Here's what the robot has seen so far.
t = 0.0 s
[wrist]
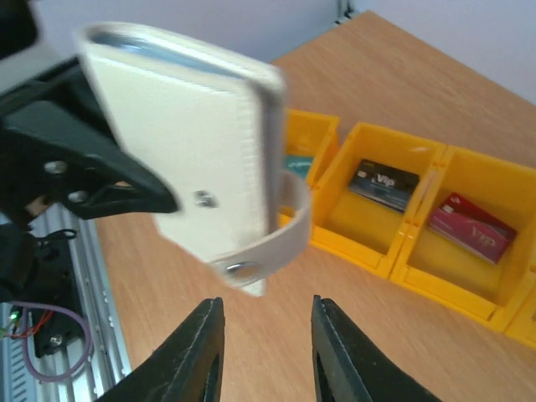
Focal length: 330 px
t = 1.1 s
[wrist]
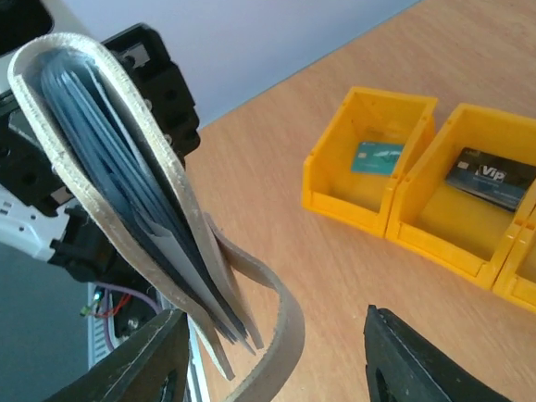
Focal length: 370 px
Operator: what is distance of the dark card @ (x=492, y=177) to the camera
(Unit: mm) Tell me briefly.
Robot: Somewhere near 425 mm.
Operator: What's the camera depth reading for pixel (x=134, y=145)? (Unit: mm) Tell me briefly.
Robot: Estimated at 77 mm.
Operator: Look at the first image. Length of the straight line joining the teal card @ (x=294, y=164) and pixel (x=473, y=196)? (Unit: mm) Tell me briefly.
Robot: 255 mm or so.
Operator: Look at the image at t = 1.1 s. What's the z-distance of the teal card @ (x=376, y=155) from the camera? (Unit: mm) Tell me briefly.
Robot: I'd estimate 521 mm.
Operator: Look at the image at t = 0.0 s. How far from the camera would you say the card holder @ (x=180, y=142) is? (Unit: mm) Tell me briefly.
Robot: Estimated at 112 mm.
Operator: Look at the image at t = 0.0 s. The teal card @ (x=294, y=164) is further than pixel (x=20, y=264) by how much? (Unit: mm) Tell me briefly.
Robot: Something like 121 mm.
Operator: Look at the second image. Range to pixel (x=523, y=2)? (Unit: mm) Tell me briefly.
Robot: 567 mm, roughly.
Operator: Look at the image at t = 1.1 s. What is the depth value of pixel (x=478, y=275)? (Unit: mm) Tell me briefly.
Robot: Its depth is about 358 mm.
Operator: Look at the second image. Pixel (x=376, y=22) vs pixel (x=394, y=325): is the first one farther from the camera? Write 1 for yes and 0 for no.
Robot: 1
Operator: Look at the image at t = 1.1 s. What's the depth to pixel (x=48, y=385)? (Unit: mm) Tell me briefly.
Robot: Maybe 540 mm.
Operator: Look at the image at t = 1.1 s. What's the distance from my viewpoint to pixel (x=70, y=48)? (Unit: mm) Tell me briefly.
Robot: Around 91 mm.
